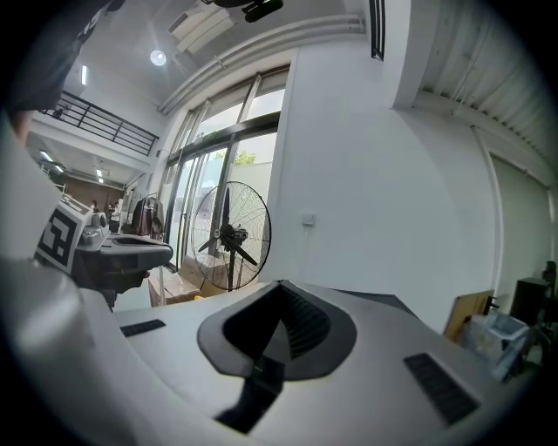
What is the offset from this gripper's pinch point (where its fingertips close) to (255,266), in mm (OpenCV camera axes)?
(-167, 267, 718)

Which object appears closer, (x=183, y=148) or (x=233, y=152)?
(x=233, y=152)

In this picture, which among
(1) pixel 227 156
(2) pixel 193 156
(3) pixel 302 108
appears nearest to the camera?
(3) pixel 302 108

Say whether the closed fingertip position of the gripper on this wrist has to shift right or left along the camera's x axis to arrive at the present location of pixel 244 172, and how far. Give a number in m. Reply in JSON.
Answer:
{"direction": "left", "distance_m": 0.532}

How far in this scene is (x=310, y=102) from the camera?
1205mm

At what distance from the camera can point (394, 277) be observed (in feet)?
2.447

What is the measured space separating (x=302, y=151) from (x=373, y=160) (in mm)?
627

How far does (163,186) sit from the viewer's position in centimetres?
288.8

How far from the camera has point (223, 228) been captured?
942 mm

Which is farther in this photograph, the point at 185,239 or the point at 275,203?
the point at 185,239

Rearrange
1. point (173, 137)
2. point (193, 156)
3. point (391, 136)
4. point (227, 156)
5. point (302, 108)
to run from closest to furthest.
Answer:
1. point (391, 136)
2. point (302, 108)
3. point (227, 156)
4. point (193, 156)
5. point (173, 137)

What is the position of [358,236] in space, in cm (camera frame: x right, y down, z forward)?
(57.0, 13.7, 89.4)

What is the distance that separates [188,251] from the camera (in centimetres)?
202.5

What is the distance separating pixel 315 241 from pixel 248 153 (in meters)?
1.644

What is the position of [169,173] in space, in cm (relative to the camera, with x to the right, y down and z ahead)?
(-305.7, -121.1, 287.5)

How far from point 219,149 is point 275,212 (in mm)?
1943

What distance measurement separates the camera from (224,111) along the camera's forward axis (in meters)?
2.448

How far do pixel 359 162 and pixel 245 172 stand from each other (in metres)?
1.469

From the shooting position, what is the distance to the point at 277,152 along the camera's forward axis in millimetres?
1247

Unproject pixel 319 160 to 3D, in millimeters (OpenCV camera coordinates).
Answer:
(332, -504, 1085)

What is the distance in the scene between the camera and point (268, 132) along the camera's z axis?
5.966 feet

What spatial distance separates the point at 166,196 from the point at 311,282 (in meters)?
3.752

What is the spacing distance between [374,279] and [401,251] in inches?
11.33

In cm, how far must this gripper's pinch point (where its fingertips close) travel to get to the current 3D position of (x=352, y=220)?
98.1

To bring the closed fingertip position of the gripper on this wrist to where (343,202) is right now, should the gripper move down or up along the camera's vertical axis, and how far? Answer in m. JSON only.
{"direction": "up", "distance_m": 0.174}

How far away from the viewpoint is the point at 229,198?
0.981m

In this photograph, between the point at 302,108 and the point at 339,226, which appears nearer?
the point at 339,226
